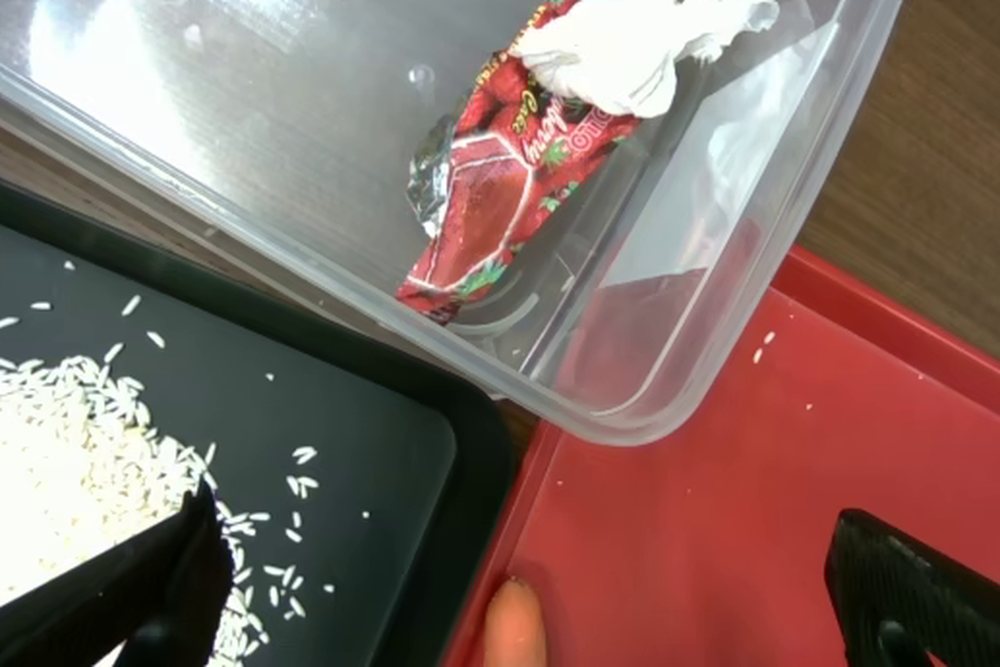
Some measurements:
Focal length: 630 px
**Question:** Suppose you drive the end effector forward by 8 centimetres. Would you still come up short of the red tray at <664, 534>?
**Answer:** yes

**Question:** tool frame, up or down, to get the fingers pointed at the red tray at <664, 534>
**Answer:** You'd move down.

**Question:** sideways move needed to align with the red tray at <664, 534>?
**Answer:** Should be 5.1 centimetres to the right.

